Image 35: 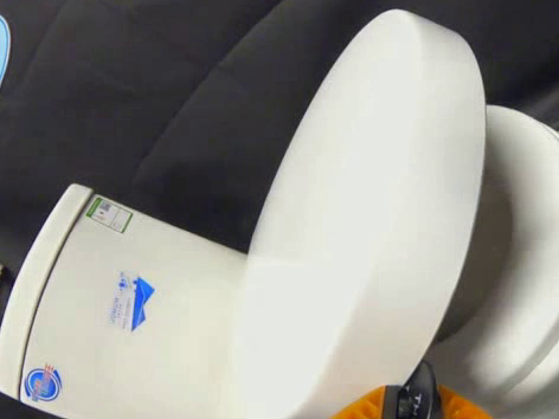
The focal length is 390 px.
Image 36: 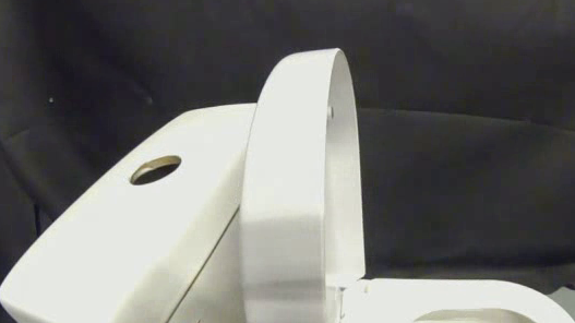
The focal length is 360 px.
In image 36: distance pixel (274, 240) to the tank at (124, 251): 13.1 centimeters
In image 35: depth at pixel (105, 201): 55.5 centimeters
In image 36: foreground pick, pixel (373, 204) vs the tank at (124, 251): the tank at (124, 251)
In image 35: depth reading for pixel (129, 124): 74.7 centimeters
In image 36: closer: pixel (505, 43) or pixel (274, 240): pixel (274, 240)
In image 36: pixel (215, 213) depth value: 26.4 centimeters
